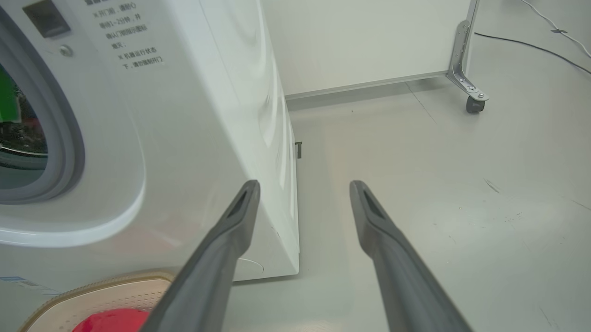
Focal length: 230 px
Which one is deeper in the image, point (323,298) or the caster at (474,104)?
The caster at (474,104) is more distant.
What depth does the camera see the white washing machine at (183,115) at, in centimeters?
I'd say 17.9 centimeters.
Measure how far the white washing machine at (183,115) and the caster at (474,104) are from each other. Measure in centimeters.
Approximately 82.5 centimeters.
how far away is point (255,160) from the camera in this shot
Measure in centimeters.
Maybe 25.9 centimeters.
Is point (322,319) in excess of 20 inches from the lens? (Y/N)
N.
